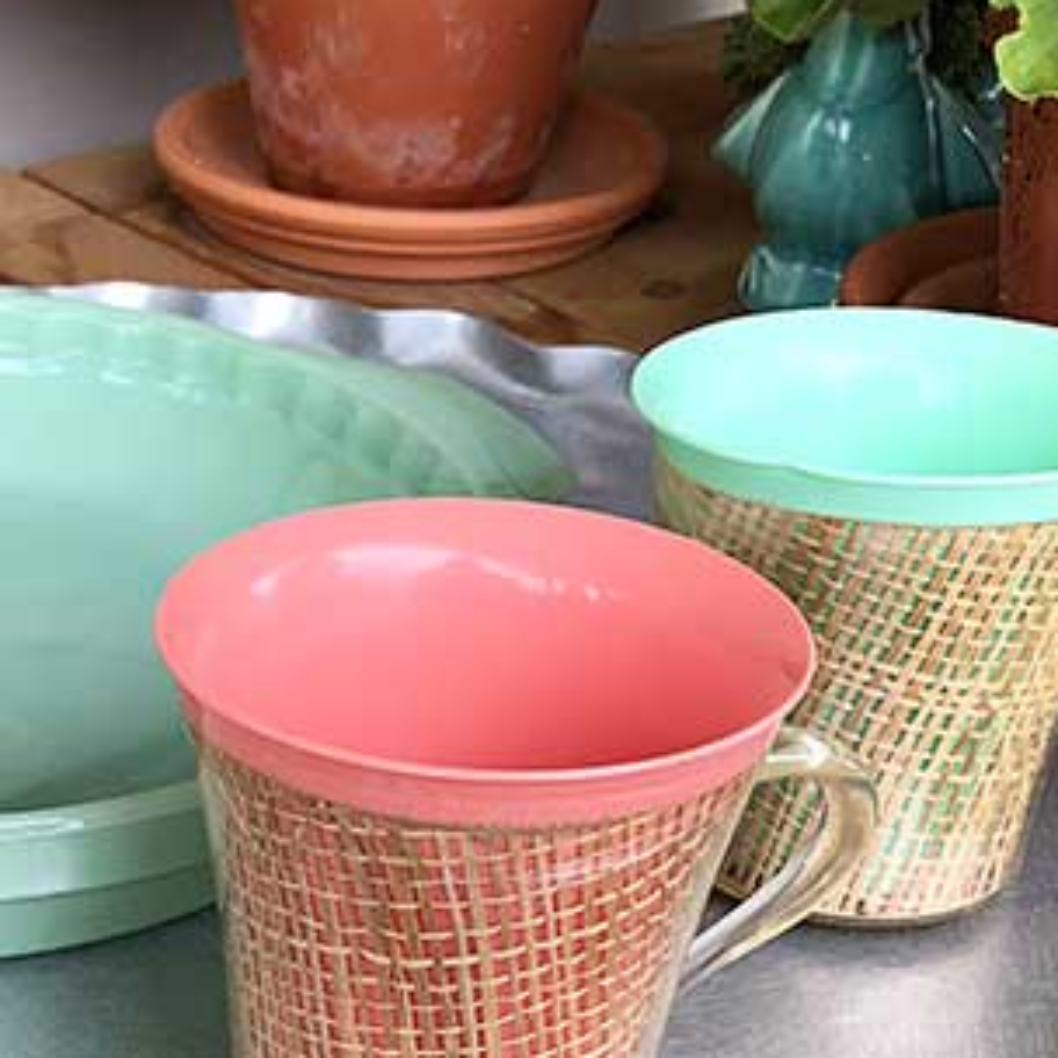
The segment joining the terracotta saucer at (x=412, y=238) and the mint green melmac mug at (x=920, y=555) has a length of 40 cm.
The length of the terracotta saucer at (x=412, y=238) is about 13 cm.
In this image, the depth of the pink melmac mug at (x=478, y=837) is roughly 51 cm.
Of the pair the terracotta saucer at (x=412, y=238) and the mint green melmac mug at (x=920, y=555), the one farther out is the terracotta saucer.
